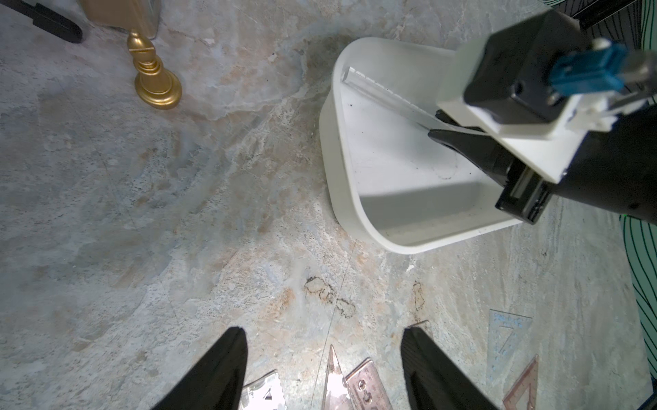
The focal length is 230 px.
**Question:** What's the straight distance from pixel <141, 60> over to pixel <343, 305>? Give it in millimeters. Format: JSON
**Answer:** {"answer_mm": 227}

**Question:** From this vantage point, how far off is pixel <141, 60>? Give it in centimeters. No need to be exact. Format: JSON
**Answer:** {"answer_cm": 14}

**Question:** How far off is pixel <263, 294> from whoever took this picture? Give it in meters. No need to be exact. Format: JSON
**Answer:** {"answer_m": 0.19}

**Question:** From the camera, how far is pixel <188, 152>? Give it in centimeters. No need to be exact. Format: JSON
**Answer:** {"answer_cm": 18}

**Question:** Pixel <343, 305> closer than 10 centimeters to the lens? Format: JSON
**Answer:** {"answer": false}

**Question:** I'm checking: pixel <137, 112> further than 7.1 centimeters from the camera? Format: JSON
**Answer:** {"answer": true}

